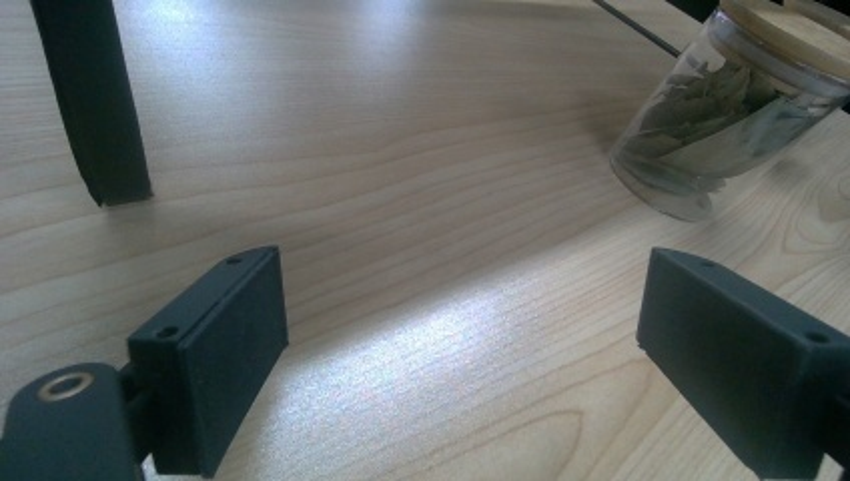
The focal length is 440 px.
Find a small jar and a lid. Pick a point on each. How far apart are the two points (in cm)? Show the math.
Small jar: at (756, 81), depth: about 17.3 cm
Lid: at (794, 35), depth: about 16.0 cm
Gap across the image: about 1.3 cm
Depth gap = 17.3 - 16.0 = 1.3 cm
Straight-line distance = sqrt(gap across the image^2 + depth gap^2) = sqrt(1.3^2 + 1.3^2) = 1.8 cm
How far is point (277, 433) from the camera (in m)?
0.102
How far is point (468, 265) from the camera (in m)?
0.155
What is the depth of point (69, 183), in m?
0.129
